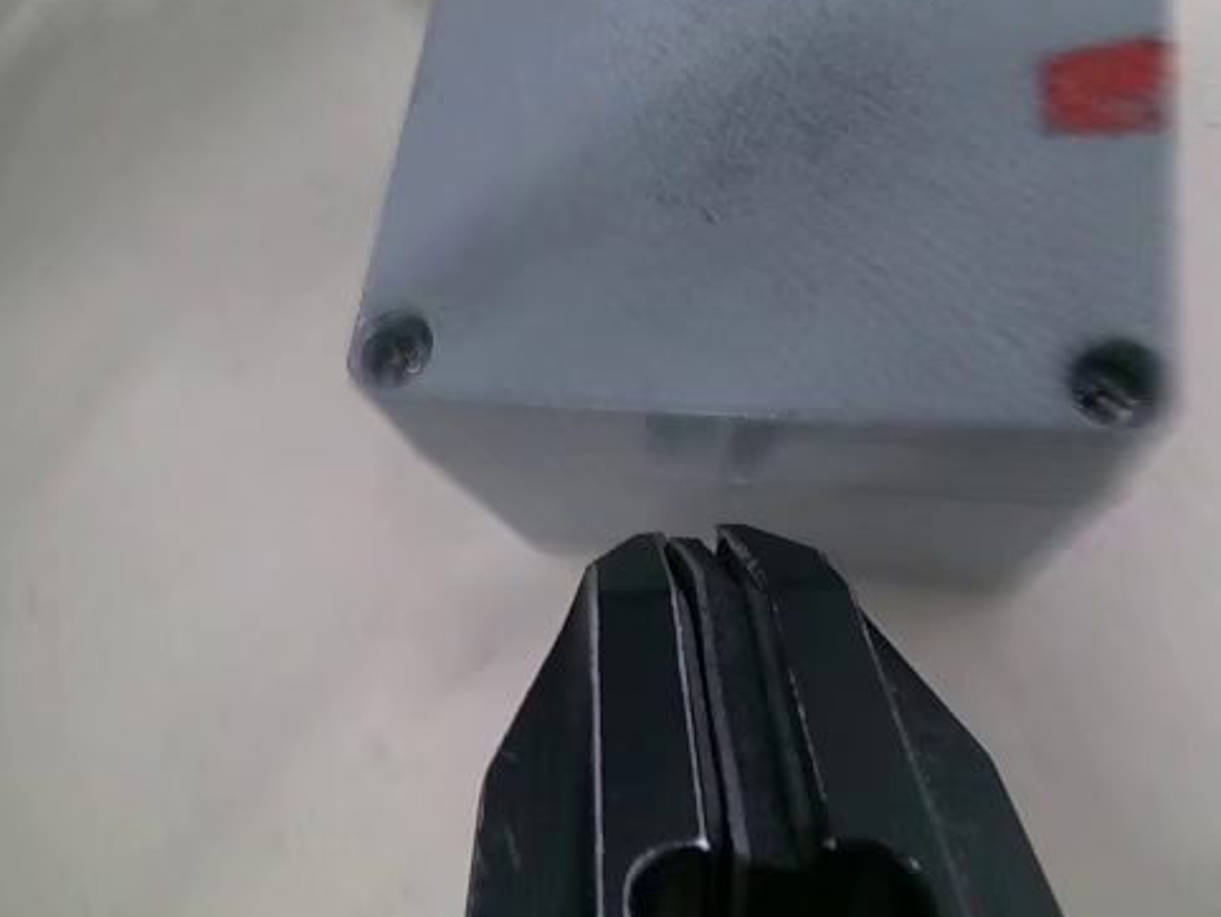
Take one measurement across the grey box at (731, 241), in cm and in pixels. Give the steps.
Real size ≈ 6.5 cm
Opposite edges: (378, 241), (1169, 241)
Size in pixels = 1169 - 378 = 791 px
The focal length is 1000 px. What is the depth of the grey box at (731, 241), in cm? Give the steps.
Depth = focal length × real size / size in pixels = 1000 × 6.5 / 791 = 8.2 cm
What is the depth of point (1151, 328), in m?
0.07
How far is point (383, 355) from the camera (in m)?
0.09
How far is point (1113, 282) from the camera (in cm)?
7.3
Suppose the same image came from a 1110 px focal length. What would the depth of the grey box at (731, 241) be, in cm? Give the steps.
Depth = focal length × real size / size in pixels = 1110 × 6.5 / 791 = 9.1 cm
